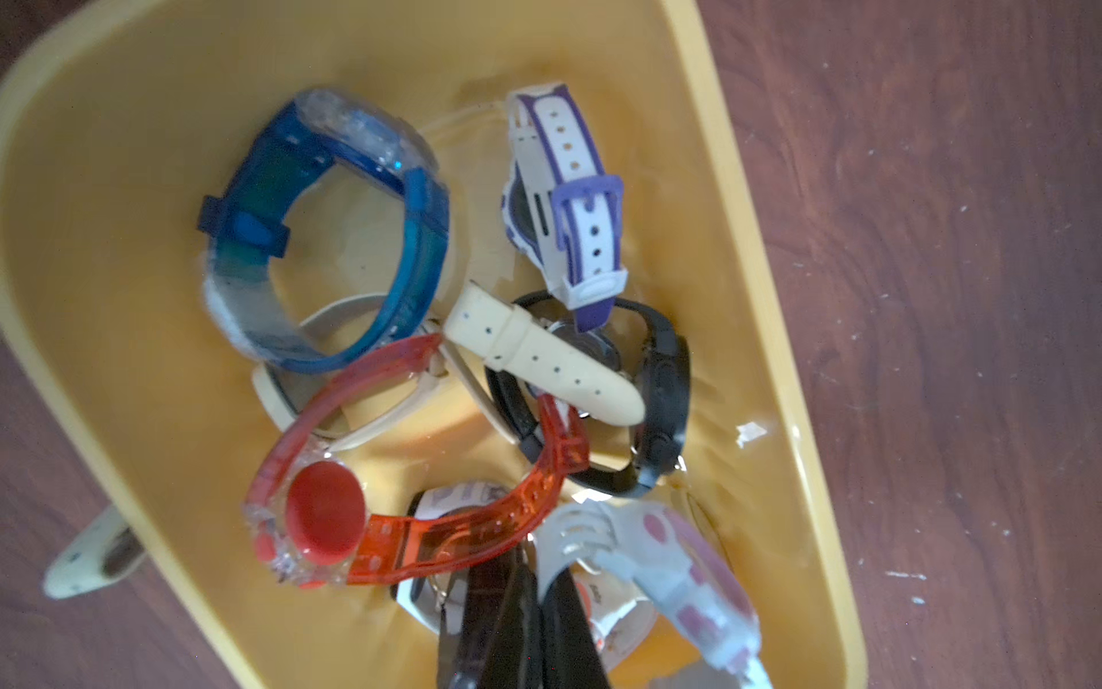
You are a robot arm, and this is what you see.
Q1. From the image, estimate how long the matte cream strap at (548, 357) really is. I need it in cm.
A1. approx. 6.2 cm

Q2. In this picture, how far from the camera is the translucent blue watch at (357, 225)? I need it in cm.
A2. approx. 14.2 cm

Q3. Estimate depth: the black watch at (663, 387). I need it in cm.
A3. approx. 11.5 cm

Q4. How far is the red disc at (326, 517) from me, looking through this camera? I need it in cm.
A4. approx. 11.7 cm

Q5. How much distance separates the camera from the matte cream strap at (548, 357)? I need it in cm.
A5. approx. 10.3 cm

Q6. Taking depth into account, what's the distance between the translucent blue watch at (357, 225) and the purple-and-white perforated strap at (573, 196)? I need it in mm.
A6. approx. 88 mm

